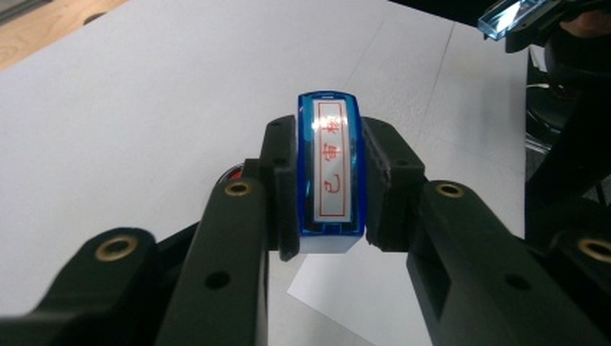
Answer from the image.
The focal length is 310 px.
Range to pixel (437,296) in metres? Format: JSON
Answer: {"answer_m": 0.074}
What's the 3D distance pixel (437,296) to the blue stamp near (329,169) in metres? Format: JSON
Answer: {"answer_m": 0.044}
Pixel (567,142) from pixel (126,13), distance in metres? Format: JSON
Answer: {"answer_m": 0.555}
Which one is less deep in the scene, pixel (126,13) or pixel (167,175)? Format: JSON
Answer: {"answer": "pixel (167,175)"}
Not the pixel distance, the real one: how far is pixel (79,84) from pixel (306,46) in metres? Format: JSON
Answer: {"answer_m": 0.242}
Depth order question: does the blue stamp near (329,169) come after pixel (79,84) going away from the camera? Format: JSON
Answer: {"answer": false}
pixel (486,222) further from lens than pixel (567,142)
Format: JSON
Answer: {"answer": false}
Looking at this photo, what's the depth of pixel (306,46) in metres? Format: JSON
Answer: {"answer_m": 0.378}
